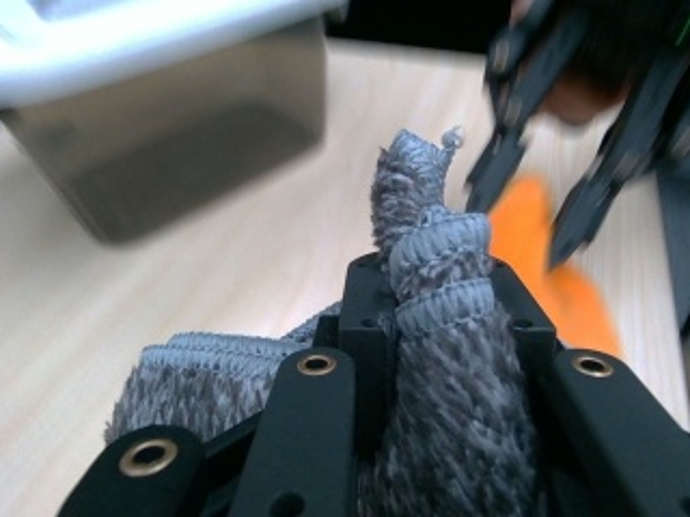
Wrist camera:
The depth of pixel (261, 61) is 310 mm.
The depth of pixel (261, 255) is 318 mm.
The depth of pixel (313, 143) is 392 mm.
The depth of pixel (348, 401) is 62 mm.
The depth of pixel (261, 294) is 295 mm.
The depth of pixel (279, 369) is 71 mm.
Along the camera's viewing axis, pixel (24, 235) is 348 mm out.
